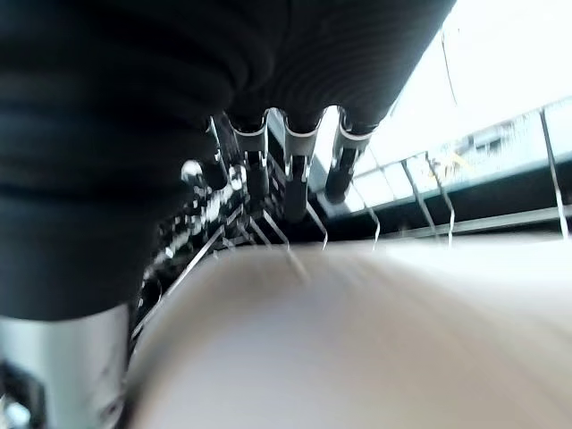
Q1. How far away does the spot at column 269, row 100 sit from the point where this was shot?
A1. I'd estimate 7.6cm.

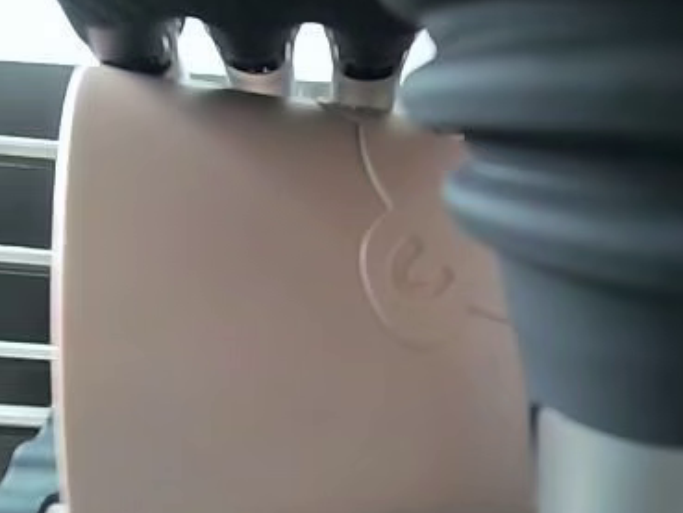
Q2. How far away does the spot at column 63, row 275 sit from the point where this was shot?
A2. I'd estimate 9.2cm.

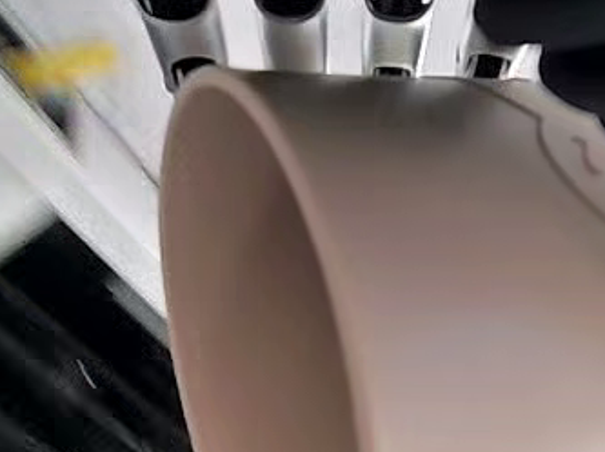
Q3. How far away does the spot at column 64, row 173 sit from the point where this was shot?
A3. I'd estimate 66.7cm.

